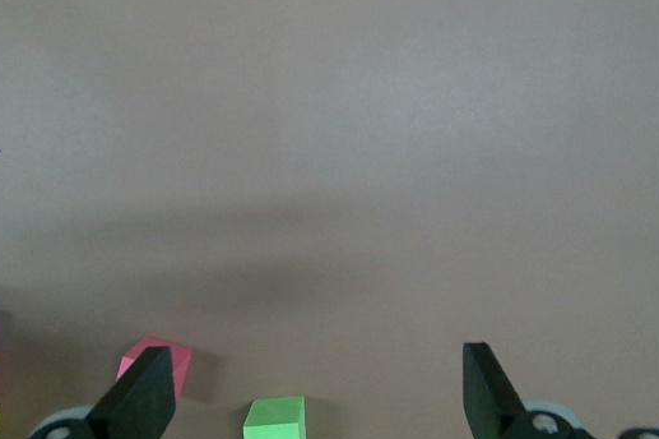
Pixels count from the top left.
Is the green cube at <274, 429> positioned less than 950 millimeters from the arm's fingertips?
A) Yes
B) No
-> A
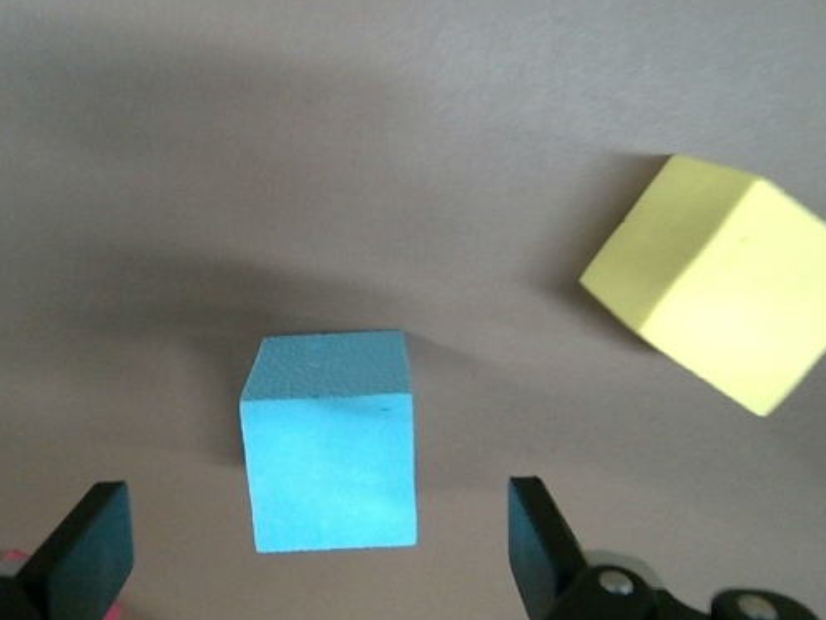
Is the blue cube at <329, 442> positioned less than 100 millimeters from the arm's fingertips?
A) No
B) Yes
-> B
